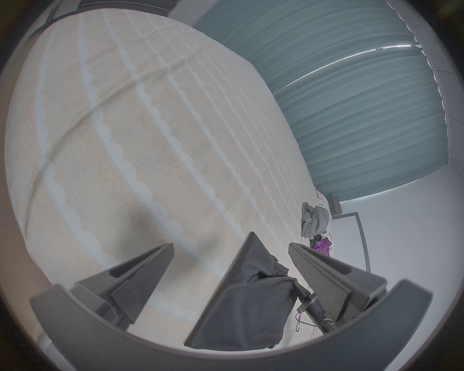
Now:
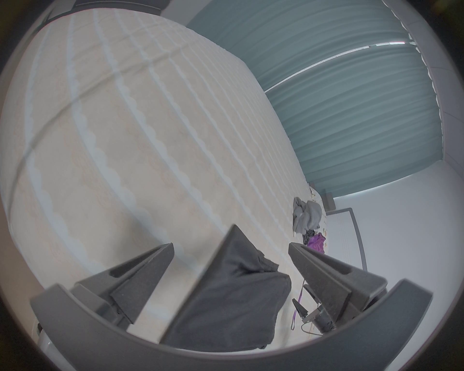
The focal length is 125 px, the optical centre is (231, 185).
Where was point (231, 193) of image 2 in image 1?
[249, 202]
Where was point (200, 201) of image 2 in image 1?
[223, 212]
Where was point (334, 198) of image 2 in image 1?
[340, 203]
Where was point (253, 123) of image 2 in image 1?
[266, 130]
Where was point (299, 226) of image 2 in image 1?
[307, 231]
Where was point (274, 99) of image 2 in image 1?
[281, 103]
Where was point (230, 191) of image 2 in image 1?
[248, 200]
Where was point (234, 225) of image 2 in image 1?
[252, 233]
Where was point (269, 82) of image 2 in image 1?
[276, 85]
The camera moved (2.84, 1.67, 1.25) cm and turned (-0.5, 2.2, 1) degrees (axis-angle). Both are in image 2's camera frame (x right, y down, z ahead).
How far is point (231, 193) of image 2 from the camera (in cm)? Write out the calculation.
In image 1: (249, 202)
Lens distortion: small
Corrected for the turn = (249, 202) rotated by (0.5, -2.2, -1) degrees = (244, 201)
Shift in x = 244 - 231 = 13 px
Pixels from centre = 244 - 231 = 13 px
Depth = (focal length * move right - pixels from centre * move ahead) / shift = (125 * 2.84 - 13 * 1.25) / 13 = (355 - 16.25) / 13 = 338.75 / 13 = 26.1 cm
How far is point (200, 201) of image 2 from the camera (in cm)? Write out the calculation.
In image 1: (223, 212)
Lens distortion: small
Corrected for the turn = (223, 212) rotated by (0.5, -2.2, -1) degrees = (219, 211)
Shift in x = 219 - 200 = 19 px
Pixels from centre = 219 - 231 = -12 px
Depth = (focal length * move right - pixels from centre * move ahead) / shift = (125 * 2.84 - (-12) * 1.25) / 19 = (355 - (-15)) / 19 = 370 / 19 = 19.5 cm
